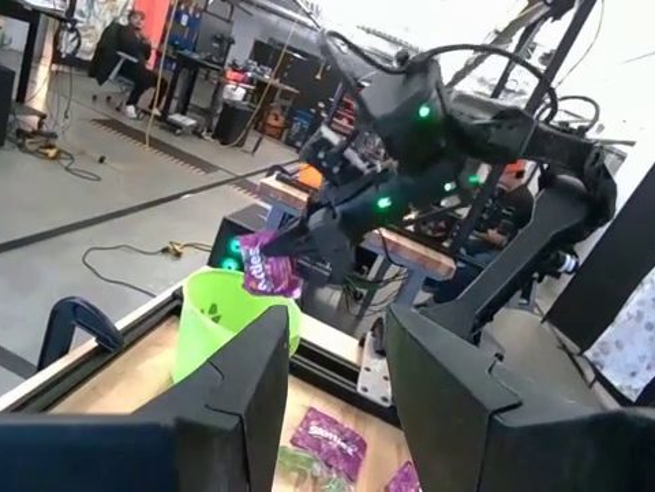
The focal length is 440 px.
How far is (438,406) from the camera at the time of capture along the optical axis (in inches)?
3.01

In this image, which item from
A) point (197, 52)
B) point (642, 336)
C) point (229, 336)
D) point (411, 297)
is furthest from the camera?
point (197, 52)

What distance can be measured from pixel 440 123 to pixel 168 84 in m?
5.569

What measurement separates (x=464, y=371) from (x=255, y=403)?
3.4cm

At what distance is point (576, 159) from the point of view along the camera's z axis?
50.2 cm

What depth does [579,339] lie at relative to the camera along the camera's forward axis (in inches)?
151.99

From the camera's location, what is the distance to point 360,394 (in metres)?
0.606

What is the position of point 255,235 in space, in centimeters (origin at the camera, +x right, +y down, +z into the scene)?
(-7.8, -1.1, 47.6)

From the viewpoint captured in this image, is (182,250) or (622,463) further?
(182,250)

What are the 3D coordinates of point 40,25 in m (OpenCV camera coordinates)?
(-2.400, -1.844, 3.537)

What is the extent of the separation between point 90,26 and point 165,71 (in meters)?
0.888

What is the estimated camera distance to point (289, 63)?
5.362 m

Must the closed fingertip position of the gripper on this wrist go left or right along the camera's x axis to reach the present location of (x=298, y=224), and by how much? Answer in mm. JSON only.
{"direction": "left", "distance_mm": 34}

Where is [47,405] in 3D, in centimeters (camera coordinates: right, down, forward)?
(-26.6, 15.1, 40.0)

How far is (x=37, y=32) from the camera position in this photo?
3525mm

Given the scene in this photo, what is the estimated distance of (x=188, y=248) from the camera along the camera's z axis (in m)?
2.921

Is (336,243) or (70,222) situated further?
(70,222)

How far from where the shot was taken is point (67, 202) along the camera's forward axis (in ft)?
9.158

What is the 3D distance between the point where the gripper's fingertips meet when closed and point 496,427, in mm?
54

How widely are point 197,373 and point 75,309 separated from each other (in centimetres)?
50.3

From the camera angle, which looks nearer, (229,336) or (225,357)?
(225,357)

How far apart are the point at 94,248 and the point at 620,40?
15.218ft

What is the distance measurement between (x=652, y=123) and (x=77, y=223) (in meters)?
4.769

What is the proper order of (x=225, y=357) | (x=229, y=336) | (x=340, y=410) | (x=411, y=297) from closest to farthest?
(x=225, y=357), (x=229, y=336), (x=340, y=410), (x=411, y=297)

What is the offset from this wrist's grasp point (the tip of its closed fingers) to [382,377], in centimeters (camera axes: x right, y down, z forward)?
(7.8, 17.7, 55.5)

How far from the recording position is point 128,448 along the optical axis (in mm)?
34

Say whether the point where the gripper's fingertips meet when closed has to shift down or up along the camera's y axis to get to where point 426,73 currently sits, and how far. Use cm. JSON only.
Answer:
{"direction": "up", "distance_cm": 16.0}
